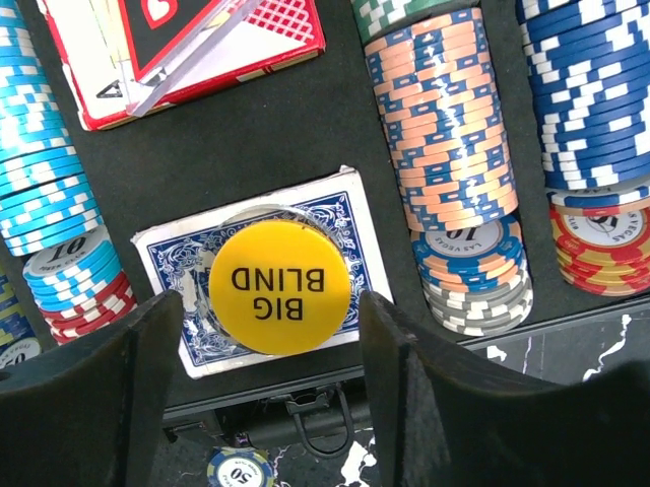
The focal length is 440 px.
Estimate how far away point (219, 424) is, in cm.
20.1
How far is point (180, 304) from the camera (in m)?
0.15
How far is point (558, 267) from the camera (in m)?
0.17
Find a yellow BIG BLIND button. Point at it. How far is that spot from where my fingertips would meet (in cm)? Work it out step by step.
Where the fingertips would meet: at (268, 300), depth ≈ 14.9 cm
Yellow BIG BLIND button: at (279, 276), depth ≈ 15.2 cm
Ahead = object depth − fingertip depth = 15.2 − 14.9 = 0.3 cm
Right of the fingertips ≈ 0.4 cm
Down from the fingertips ≈ -0.8 cm
Total distance = √(ahead² + right² + down²) = √(0.3² + 0.4² + (-0.8)²) = 0.9 cm
